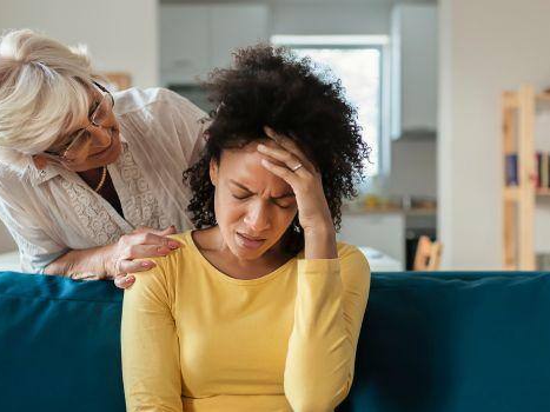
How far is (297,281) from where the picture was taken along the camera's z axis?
4.09ft

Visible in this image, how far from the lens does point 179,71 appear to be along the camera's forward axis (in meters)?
6.61

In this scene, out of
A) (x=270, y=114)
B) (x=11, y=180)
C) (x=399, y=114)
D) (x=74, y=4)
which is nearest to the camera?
(x=270, y=114)

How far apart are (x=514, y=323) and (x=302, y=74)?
0.56 m

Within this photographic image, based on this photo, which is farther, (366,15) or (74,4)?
(366,15)

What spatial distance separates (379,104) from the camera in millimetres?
7395

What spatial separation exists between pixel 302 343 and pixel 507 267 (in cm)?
402

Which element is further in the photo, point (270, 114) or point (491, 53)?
point (491, 53)

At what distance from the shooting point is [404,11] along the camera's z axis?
653cm

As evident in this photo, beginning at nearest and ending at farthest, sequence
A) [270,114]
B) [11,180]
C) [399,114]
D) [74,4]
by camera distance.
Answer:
[270,114] → [11,180] → [74,4] → [399,114]

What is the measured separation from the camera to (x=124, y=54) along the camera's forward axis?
4779 mm

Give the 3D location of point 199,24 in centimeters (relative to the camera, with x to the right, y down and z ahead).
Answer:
(-67, -162, 656)

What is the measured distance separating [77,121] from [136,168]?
12.0 inches

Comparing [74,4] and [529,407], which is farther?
[74,4]

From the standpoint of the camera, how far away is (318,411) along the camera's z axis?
3.81 ft

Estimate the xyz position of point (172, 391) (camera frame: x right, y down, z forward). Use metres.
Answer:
(-0.17, 0.30, 1.20)

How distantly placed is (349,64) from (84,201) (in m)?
6.03

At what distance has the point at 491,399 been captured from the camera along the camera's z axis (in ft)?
4.09

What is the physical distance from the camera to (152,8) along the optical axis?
4769 mm

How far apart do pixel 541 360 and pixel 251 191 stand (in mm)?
572

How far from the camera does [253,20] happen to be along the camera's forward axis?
6630mm

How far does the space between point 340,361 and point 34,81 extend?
0.76 meters

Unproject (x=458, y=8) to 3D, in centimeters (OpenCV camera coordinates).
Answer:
(122, -131, 493)
